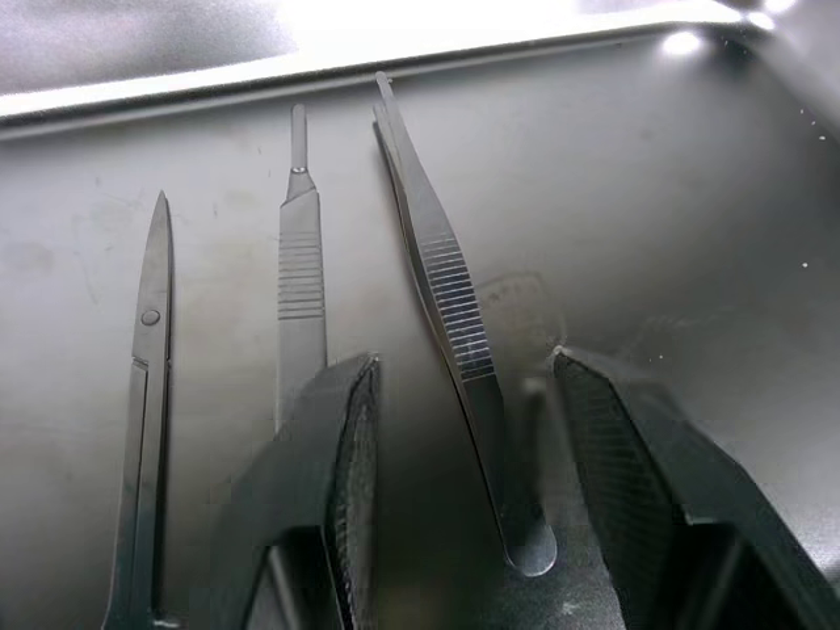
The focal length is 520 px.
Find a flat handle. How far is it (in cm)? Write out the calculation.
Position in the image: (301, 261)
Opposite edges: (278, 263), (322, 263)
Span in the image = 322 - 278 = 44 px
Actual span ≈ 1.0 cm
Distance from the camera = focal length * actual span / span in the image = 520 * 1.0 / 44 = 11.8 cm
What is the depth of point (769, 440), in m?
0.11
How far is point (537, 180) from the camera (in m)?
0.14
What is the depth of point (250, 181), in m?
0.13
